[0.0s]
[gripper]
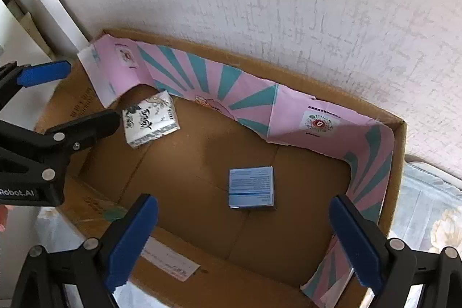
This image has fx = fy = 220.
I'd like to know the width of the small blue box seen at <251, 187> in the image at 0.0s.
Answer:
3.6 cm
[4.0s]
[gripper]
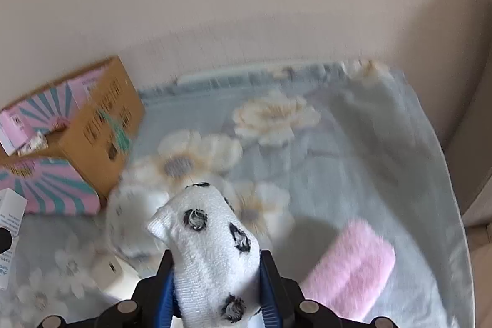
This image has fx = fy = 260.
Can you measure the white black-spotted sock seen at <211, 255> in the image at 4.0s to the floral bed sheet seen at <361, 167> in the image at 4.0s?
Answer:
19.2 cm
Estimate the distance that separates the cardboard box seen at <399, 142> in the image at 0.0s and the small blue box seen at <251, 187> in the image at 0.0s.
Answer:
11.5 cm
